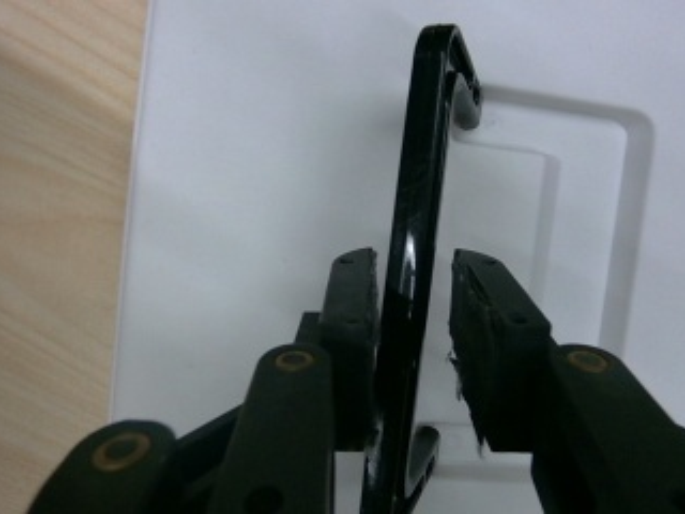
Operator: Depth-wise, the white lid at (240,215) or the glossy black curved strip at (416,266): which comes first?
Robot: The glossy black curved strip.
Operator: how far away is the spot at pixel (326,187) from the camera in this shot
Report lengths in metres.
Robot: Approx. 0.134 m.
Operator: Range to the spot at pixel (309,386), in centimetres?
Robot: Approx. 6.5 cm.
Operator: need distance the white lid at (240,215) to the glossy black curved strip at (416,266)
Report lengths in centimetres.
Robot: Approx. 6.9 cm.
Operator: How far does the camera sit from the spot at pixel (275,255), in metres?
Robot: Approx. 0.134 m.
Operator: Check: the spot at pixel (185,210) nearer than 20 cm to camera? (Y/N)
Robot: Y.
